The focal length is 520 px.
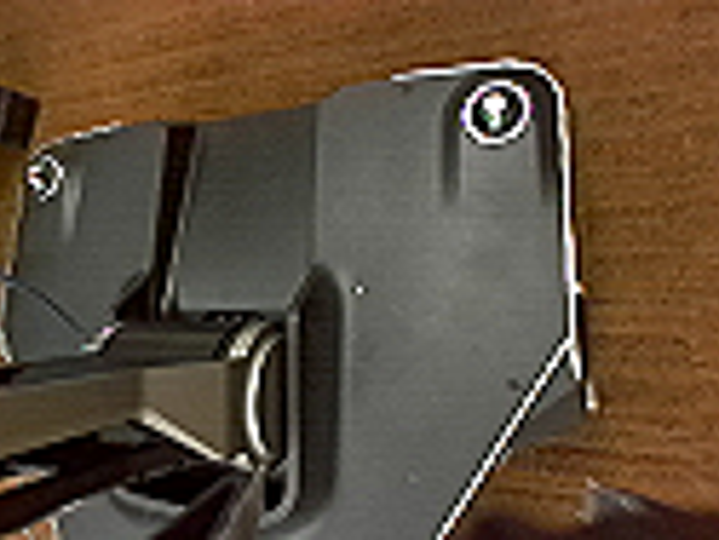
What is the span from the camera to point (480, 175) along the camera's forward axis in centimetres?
45.3

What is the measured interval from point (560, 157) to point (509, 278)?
11.0cm

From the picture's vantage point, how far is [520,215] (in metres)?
0.439

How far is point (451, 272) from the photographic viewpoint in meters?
0.448

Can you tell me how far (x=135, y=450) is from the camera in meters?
0.355

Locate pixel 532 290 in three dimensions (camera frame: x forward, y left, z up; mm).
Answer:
(427, -141, -16)

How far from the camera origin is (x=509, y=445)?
41.6 centimetres

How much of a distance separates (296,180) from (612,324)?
1.156ft

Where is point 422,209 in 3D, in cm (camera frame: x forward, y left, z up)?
(46.5, -5.6, 5.4)

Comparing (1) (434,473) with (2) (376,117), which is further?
(2) (376,117)

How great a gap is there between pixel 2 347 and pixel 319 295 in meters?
0.430

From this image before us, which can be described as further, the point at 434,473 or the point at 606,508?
the point at 434,473

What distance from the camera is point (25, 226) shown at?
0.646 meters

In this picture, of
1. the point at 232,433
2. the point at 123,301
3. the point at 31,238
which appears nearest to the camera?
the point at 232,433

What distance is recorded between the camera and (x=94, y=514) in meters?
0.512

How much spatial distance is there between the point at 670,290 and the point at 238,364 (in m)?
0.408

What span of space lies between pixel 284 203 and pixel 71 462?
0.319 m

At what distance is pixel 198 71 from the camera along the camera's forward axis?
734mm

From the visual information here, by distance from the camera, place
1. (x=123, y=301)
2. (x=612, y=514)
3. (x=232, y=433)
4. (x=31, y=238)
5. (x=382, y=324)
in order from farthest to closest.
(x=31, y=238)
(x=123, y=301)
(x=382, y=324)
(x=232, y=433)
(x=612, y=514)

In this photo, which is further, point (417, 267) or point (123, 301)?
point (123, 301)

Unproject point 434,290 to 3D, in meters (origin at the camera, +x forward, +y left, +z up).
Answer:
(0.450, -0.064, -0.017)

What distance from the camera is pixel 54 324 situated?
1.978 ft

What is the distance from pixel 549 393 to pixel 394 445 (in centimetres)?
13.2
